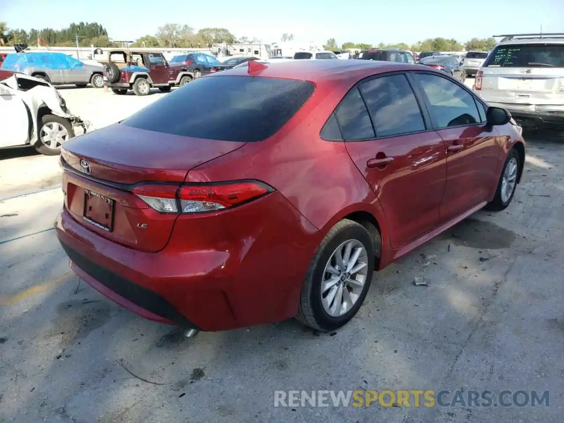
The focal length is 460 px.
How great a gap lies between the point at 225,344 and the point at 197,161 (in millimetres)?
1256

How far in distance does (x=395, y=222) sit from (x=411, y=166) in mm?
414

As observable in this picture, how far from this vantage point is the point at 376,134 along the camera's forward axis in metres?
3.08

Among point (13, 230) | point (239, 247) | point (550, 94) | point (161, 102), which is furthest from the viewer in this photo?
point (550, 94)

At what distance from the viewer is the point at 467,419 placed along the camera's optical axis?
7.56ft

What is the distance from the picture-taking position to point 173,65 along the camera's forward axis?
21.0 metres

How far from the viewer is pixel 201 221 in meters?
2.20

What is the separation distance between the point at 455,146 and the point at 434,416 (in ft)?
7.19

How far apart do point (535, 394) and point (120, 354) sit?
2.35m

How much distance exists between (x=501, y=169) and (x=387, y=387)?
3.09 metres

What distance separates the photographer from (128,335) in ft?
9.82

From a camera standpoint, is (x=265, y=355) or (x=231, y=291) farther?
(x=265, y=355)

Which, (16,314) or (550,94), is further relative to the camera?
(550,94)

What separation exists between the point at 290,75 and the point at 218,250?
4.69 feet

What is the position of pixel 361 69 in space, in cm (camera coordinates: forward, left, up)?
(322, -55, 98)

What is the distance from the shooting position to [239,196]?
88.8 inches

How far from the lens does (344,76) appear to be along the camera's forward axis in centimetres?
306

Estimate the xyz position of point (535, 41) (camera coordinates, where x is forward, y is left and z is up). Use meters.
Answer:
(8.23, -4.50, 3.02)

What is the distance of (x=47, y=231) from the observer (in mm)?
4664

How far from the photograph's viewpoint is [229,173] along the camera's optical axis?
7.41ft

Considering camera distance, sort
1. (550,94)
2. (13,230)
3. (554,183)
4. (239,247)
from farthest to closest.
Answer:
(550,94), (554,183), (13,230), (239,247)

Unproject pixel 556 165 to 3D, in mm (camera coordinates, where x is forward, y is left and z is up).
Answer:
(7195, -4262, 707)

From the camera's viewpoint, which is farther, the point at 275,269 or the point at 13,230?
the point at 13,230
